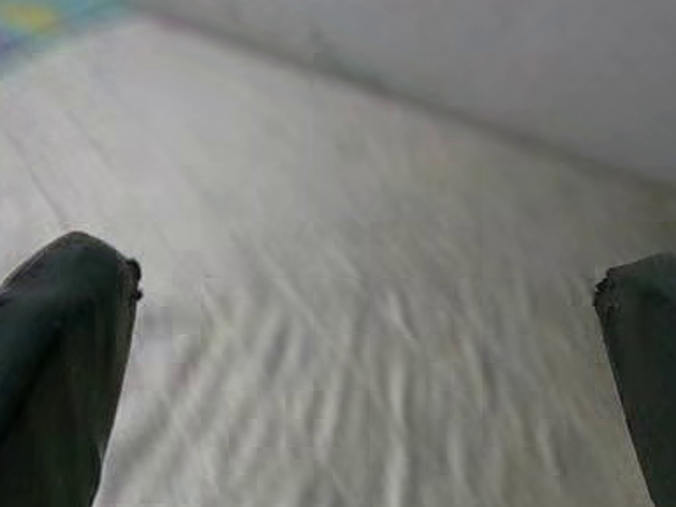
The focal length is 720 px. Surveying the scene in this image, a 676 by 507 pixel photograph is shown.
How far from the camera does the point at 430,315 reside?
837 mm

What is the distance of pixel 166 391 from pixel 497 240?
0.58 m

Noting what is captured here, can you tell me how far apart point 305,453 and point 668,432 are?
0.55m

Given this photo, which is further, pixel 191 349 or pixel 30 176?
pixel 30 176

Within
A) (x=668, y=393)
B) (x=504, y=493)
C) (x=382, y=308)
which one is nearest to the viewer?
(x=668, y=393)

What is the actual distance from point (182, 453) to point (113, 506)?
72 millimetres

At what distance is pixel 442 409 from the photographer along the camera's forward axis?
712 mm

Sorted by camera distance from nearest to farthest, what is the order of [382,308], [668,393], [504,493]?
[668,393] < [504,493] < [382,308]

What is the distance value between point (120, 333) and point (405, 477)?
56.9 centimetres

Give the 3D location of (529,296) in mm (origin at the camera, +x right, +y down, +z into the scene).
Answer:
(246, 56, 938)

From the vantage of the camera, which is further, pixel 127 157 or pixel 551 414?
pixel 127 157

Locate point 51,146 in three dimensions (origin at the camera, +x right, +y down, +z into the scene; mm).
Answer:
(-362, -134, 901)

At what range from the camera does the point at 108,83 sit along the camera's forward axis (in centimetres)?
109.6

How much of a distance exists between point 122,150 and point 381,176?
0.39m

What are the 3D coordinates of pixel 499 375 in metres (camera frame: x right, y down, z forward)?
(0.173, 0.132, 0.785)

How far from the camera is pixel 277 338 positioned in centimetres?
72.4

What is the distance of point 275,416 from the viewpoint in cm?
63.9

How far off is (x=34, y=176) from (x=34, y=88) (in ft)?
0.81

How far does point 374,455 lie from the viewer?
0.64m

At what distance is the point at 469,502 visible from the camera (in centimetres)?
62.7

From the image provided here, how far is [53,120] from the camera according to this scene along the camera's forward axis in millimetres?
957

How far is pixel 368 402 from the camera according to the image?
2.263 feet

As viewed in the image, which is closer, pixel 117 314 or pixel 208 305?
pixel 117 314
